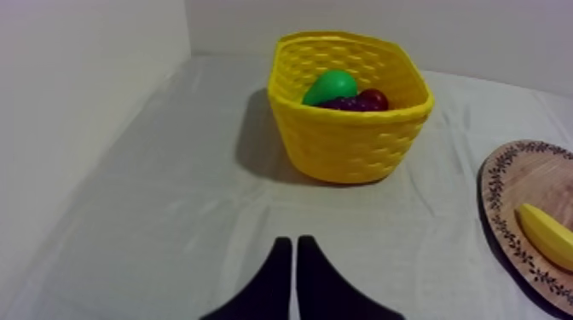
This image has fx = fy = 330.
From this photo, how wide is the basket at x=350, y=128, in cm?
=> 17.0
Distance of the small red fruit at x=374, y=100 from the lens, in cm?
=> 44.8
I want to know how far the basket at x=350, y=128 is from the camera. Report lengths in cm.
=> 31.9
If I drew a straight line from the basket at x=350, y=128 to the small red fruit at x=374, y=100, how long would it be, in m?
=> 0.153
